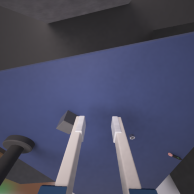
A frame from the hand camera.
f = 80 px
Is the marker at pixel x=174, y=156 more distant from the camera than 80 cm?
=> nope
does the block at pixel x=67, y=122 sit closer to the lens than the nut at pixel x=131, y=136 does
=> yep
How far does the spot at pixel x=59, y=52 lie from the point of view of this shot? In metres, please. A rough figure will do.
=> 0.95 m
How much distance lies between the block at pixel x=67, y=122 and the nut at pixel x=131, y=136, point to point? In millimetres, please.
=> 214 mm
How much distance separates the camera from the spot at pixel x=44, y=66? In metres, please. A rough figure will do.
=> 0.16 m
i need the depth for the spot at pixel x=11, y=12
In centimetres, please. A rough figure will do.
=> 77 cm
